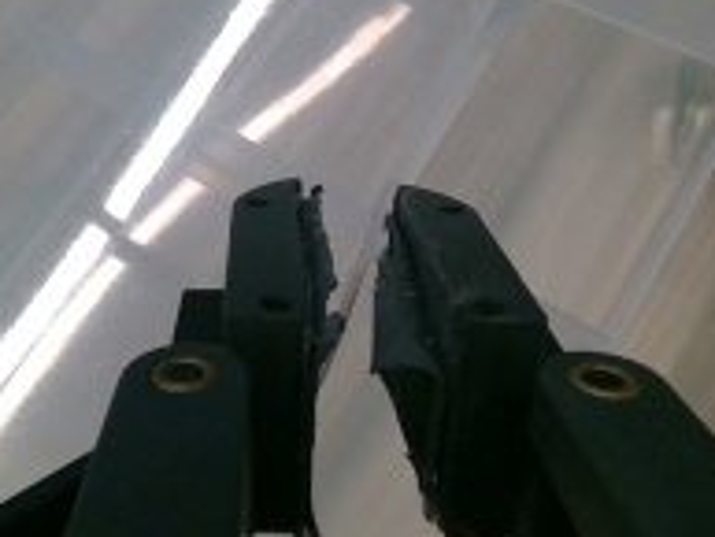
What distance is point (509, 327) from the camera at?
(a) 8.1 centimetres
(b) 22.1 centimetres
(c) 4.9 centimetres
(d) 13.3 centimetres
Answer:
(a)
In this picture, how far from the camera is point (416, 372)?
(a) 17.8 centimetres
(b) 8.7 centimetres
Answer:
(b)
Could you tell me how far apart point (416, 372) and point (579, 483) really are?
(a) 2.3 centimetres
(b) 4.2 centimetres
Answer:
(a)
Find the real distance, not the image one, between point (661, 198) and point (487, 424).
(a) 15.1 centimetres
(b) 8.7 centimetres
(c) 26.2 centimetres
(d) 45.4 centimetres
Answer:
(c)
What's the distance from my viewpoint to point (50, 524)?
(a) 3.9 centimetres
(b) 2.3 centimetres
(c) 1.4 centimetres
(d) 6.6 centimetres
Answer:
(d)
Range to point (379, 512)?
(a) 59.7 centimetres
(b) 126.2 centimetres
(c) 28.2 centimetres
(d) 266.8 centimetres
Answer:
(c)
checking depth order, point (487, 424) or point (661, 198) nearer the camera?
(a) point (487, 424)
(b) point (661, 198)
Answer:
(a)
